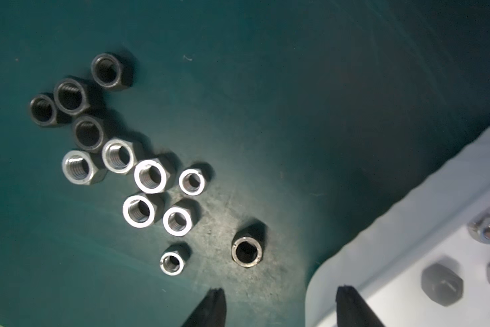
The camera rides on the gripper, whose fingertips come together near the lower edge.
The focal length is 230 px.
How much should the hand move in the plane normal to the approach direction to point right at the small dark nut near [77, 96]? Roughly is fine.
Left by 6 inches and up by 3 inches
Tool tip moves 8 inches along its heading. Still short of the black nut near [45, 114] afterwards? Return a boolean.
False
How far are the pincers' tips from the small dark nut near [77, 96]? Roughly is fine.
8 inches
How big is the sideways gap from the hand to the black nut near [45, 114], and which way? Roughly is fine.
Left by 7 inches
